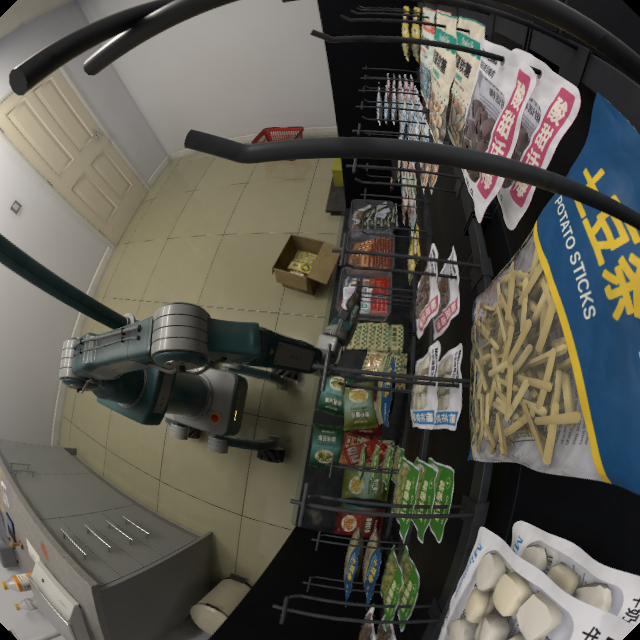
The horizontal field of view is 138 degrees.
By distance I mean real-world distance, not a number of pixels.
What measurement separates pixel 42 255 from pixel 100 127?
1.361m

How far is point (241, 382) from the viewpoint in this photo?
1.006 m

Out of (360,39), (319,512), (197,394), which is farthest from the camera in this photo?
(319,512)

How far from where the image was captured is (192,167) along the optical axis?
2.397 meters

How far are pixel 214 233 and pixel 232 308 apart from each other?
2.370 ft

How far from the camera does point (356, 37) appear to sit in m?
0.113

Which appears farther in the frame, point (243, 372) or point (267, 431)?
point (267, 431)

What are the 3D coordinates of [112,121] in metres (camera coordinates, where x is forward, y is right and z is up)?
(1.561, -2.115, 2.023)

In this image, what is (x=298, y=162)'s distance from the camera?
208.8cm

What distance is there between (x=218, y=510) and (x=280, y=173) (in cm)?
253.8

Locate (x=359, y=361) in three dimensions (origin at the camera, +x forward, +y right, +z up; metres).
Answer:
(1.254, 0.189, -0.199)

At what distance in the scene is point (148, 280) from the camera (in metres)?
1.849

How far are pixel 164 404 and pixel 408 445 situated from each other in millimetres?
828

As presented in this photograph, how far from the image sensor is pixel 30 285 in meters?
1.212

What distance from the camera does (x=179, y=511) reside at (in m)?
1.173

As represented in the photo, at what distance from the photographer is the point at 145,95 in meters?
1.664

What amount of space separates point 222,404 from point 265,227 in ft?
4.398

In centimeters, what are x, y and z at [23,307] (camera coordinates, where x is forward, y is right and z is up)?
(116.0, -237.7, 10.0)

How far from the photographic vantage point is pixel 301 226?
178.2cm

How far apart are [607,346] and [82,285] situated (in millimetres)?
2939

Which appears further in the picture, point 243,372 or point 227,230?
point 227,230

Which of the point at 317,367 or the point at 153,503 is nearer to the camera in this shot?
the point at 317,367

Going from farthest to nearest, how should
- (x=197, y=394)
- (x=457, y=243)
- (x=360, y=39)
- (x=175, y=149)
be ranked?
(x=175, y=149) > (x=197, y=394) > (x=457, y=243) > (x=360, y=39)
